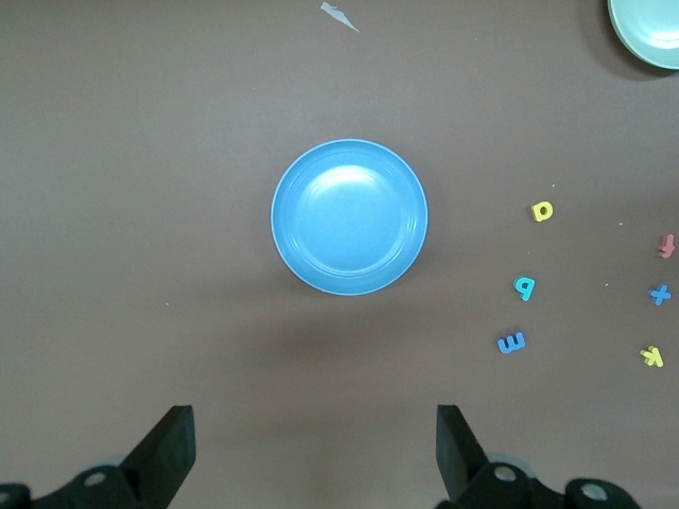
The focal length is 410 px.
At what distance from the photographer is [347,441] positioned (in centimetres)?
59.6

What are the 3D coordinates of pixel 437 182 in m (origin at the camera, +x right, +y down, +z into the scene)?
(0.125, -0.100, 0.541)

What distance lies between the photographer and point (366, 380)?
0.581m

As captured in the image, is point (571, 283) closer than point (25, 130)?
No

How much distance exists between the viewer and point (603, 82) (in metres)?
0.530

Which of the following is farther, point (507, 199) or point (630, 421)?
point (630, 421)

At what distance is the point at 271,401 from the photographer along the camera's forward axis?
0.579 meters

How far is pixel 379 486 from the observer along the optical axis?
61.2 cm

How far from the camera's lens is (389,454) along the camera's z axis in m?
0.604

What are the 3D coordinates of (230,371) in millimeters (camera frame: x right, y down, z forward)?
(-155, 156, 569)

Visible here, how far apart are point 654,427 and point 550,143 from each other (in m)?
0.462

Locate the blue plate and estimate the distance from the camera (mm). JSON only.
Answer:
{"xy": [349, 217], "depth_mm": 536}

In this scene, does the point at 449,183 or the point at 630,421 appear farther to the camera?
the point at 630,421

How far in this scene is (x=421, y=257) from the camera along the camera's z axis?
0.556 m

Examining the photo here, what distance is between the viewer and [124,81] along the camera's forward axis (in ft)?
1.639

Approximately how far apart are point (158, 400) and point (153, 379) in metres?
0.032

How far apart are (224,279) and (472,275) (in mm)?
336

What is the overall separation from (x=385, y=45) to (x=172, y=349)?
19.14 inches
